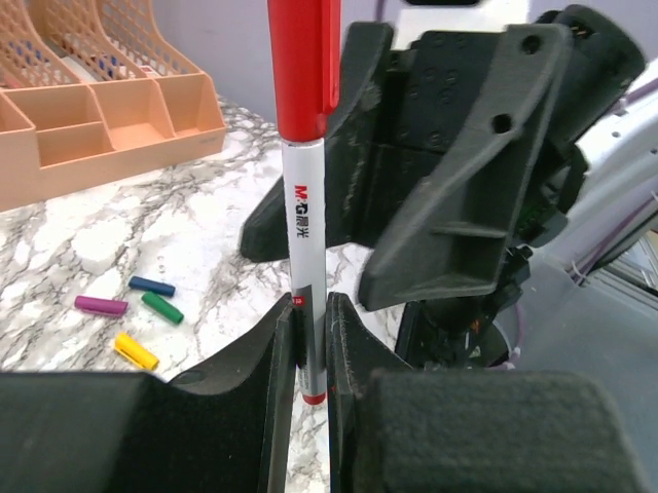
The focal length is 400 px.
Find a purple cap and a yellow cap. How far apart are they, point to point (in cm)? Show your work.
Purple cap: at (93, 305), depth: about 35.3 cm
Yellow cap: at (126, 346), depth: about 33.8 cm
Difference across the image: about 5.0 cm
Depth difference = 35.3 - 33.8 = 1.5 cm
Distance = sqrt(difference across the image^2 + depth difference^2) = sqrt(5.0^2 + 1.5^2) = 5.2 cm
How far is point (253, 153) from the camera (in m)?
0.618
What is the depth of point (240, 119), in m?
0.673
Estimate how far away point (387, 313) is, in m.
0.494
